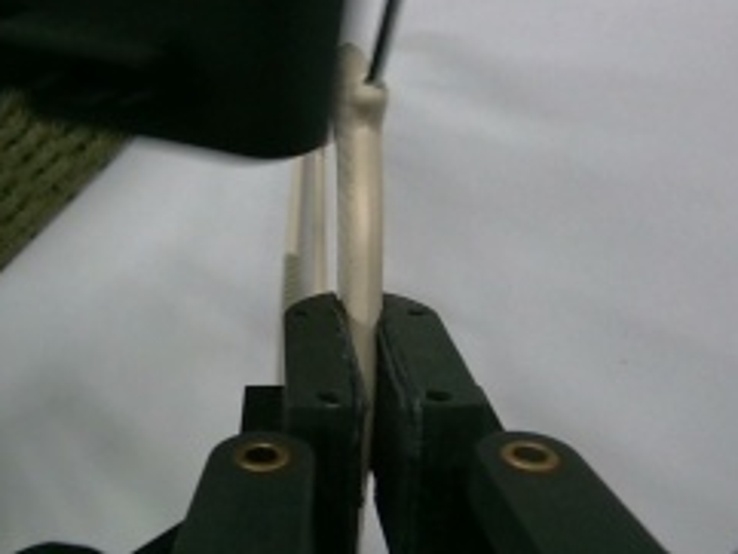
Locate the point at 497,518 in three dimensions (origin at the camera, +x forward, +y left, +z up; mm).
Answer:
(66, -13, -24)

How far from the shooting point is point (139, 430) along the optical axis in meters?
0.23

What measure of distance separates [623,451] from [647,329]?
3.7 centimetres

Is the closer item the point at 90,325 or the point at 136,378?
the point at 136,378

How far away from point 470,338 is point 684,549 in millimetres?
80

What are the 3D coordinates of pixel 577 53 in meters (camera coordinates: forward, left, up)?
(0.275, -0.080, 0.087)

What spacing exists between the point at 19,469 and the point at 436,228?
0.604 ft

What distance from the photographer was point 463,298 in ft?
0.72

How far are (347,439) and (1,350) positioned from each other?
27.4 centimetres

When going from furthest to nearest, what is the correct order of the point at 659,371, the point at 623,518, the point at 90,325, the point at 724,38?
the point at 90,325, the point at 724,38, the point at 659,371, the point at 623,518

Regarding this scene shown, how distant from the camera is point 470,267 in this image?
0.23 m

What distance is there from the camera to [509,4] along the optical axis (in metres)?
0.31

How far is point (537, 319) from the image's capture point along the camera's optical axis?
0.675 ft

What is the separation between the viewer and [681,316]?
0.625 feet

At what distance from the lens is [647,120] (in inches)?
9.43

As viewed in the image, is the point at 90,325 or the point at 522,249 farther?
the point at 90,325

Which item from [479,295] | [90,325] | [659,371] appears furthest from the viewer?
[90,325]

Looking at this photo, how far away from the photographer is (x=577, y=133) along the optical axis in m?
0.25

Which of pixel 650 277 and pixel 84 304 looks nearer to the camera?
pixel 650 277

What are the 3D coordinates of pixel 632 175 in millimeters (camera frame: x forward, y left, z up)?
(227, -84, 32)

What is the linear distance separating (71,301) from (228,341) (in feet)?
0.33

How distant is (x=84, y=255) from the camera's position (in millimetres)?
316

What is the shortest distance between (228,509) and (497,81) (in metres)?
0.25
